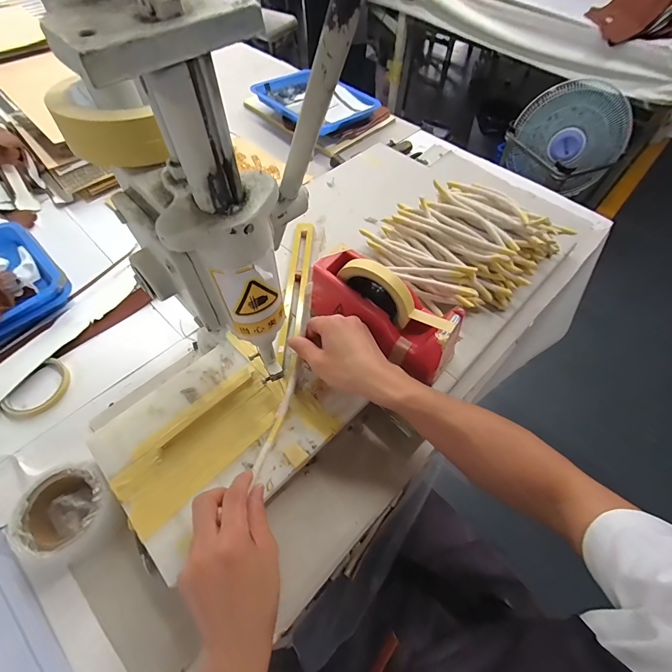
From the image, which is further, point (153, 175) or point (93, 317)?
point (93, 317)

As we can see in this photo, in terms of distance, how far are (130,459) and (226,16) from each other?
0.421m

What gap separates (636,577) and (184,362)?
1.811 feet

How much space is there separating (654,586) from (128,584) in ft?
1.592

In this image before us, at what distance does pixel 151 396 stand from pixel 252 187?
0.327 m

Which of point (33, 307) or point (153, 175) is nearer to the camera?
point (153, 175)

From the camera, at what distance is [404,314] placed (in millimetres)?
409

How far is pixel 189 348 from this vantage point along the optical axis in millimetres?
548

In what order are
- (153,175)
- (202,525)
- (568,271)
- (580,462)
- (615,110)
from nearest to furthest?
(153,175) < (202,525) < (568,271) < (580,462) < (615,110)

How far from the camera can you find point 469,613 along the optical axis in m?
0.426

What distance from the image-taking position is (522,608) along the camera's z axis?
466 mm

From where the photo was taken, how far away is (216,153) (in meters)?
0.197

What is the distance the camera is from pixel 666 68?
1.244 meters

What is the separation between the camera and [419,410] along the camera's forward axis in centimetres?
37.6

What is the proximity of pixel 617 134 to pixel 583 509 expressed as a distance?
1548mm

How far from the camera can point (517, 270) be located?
19.56 inches

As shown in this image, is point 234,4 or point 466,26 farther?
point 466,26

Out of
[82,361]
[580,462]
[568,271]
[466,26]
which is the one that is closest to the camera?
[82,361]

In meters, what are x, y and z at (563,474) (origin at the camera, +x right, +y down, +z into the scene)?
(0.232, 0.142, 0.356)

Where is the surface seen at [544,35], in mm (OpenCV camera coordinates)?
(826, -1190, 1378)

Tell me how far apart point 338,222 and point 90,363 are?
18.12 inches

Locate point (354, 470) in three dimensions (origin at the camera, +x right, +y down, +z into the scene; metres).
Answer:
(0.024, 0.175, 0.453)

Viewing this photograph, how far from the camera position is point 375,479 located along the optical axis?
1.473ft
